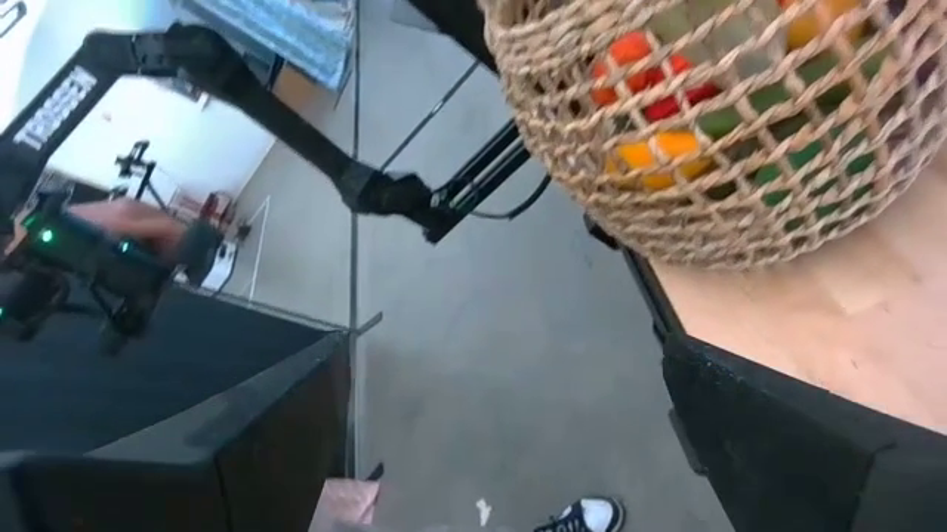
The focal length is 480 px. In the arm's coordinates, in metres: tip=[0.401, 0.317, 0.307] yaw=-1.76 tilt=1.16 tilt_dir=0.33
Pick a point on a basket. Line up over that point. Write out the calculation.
Basket: at (731, 118)
Going straight down, the gripper lands at: (878, 485)
Error right in the picture ≈ 0.030 m, ignoring height (the point only appears left of the landing spot because of the viewpoint)
Error up in the picture ≈ 0.179 m
Picture right, in the arm's axes = (cos(yaw), sin(yaw)) = (cos(-1.76), sin(-1.76)) = (-0.188, -0.982)
Picture up, in the arm's axes = (-sin(yaw), cos(yaw)) = (0.982, -0.188)
Move = error right * picture right + error up * picture up = 0.030 * (-0.188, -0.982) + 0.179 * (0.982, -0.188) = (0.170, -0.063) m
Target = tip + move = (0.401, 0.317) + (0.170, -0.063) = (0.571, 0.254) m
Distance to move = sqrt(0.170^2 + (-0.063)^2) = 0.181 m
Already lined up (within 0.02 m)? 0.181 >= 0.02, so no
